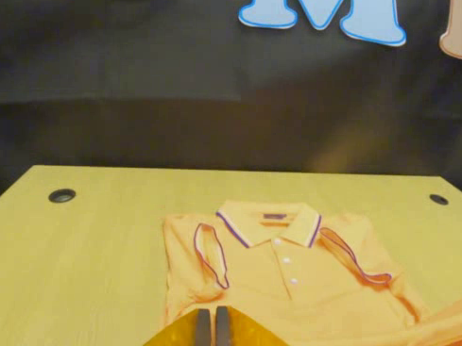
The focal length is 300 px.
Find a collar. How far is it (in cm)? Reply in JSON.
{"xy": [242, 216], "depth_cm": 53.9}
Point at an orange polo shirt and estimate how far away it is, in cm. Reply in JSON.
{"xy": [297, 265], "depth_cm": 42.1}
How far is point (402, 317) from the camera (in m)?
0.296
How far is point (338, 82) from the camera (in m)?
0.615
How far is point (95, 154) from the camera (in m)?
0.698
